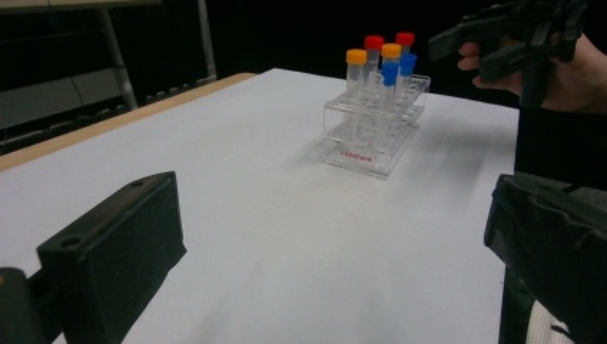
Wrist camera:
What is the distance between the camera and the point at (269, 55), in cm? Approx. 134.8 centimetres.
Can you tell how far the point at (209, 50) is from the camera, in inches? Approx. 102.8 inches.
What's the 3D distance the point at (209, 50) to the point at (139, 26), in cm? Approx. 62.4 centimetres.
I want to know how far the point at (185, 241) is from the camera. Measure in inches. Approx. 10.3 inches.
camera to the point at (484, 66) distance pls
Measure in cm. Approx. 26.8 centimetres.
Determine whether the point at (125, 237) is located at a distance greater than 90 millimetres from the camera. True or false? False.
